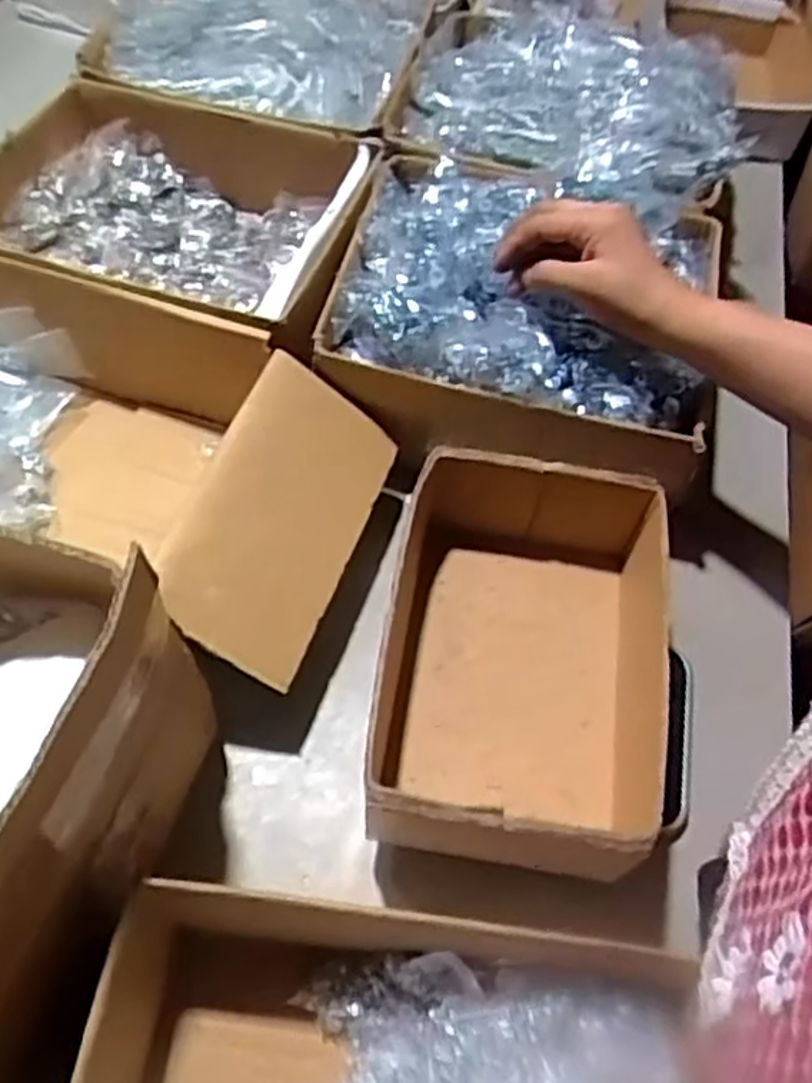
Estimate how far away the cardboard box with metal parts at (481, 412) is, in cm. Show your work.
Endpoints: (358, 220), (681, 499)
Physical size ~ 35.0 cm
Apparent size = sqrt((681 - 358)**2 + (499 - 220)**2) = 427 px
Focal length ~ 870 px
Depth = focal length * physical size / apparent size = 870 * 35.0 / 427 = 71.3 cm
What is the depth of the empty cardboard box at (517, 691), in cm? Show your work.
Endpoints: (514, 455), (514, 867)
Physical size ~ 27.3 cm
Apparent size = 867 - 455 = 412 px
Depth = focal length * physical size / apparent size = 870 * 27.3 / 412 = 57.6 cm
